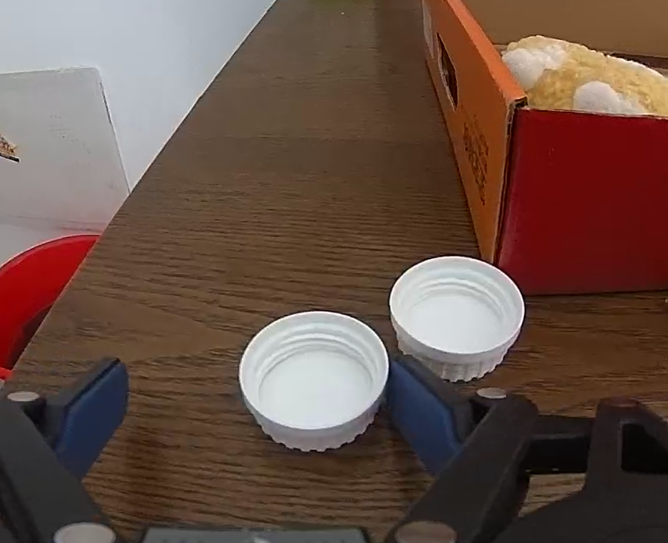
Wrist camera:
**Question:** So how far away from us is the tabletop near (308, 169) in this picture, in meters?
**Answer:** 0.268

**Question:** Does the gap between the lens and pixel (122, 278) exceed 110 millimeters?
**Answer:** yes

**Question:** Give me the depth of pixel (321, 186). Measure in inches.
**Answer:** 10.2

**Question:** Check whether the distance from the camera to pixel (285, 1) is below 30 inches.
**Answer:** yes

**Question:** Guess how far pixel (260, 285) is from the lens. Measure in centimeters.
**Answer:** 21.2

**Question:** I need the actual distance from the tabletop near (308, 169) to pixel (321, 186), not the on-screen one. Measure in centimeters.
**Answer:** 1.5

